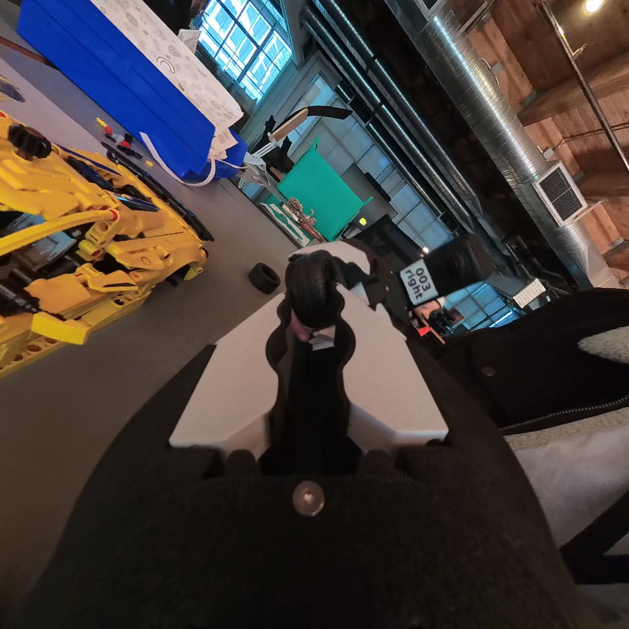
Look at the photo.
[request] What is the distance between the camera and the surface at (149, 368)?
[reply] About 0.171 meters.
[request] The surface at (141, 41) or the surface at (61, 45), farther from camera?
[reply] The surface at (141, 41) is the more distant one.
[request] How far does the camera sit from the surface at (478, 173)?
[reply] About 4.893 meters from the camera.
[request] Relative to the camera, is the surface at (409, 449) farther off than the surface at (568, 357)? Yes or no?
[reply] No
[request] What is the Euclidean distance between the surface at (141, 41) and the surface at (61, 45)?
[reply] Around 0.122 meters, point to point.
